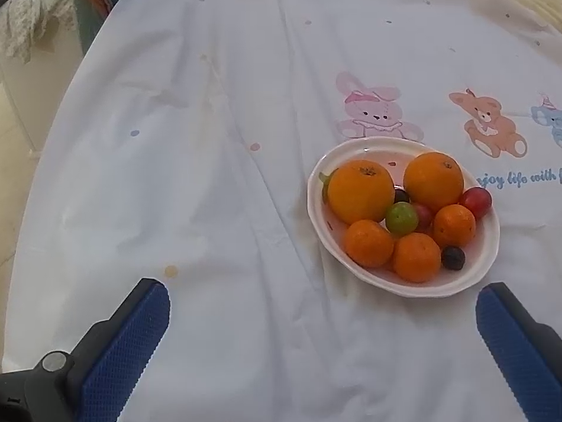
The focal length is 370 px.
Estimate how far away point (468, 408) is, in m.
0.23
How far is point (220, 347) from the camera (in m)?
0.23
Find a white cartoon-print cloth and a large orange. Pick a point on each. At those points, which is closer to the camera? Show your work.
White cartoon-print cloth: at (301, 399), depth ≈ 21.7 cm
Large orange: at (360, 191), depth ≈ 31.7 cm
Depths: 21.7 < 31.7
Closer to the camera: white cartoon-print cloth
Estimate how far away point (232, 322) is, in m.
0.24
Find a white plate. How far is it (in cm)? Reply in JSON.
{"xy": [386, 151], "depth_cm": 40.6}
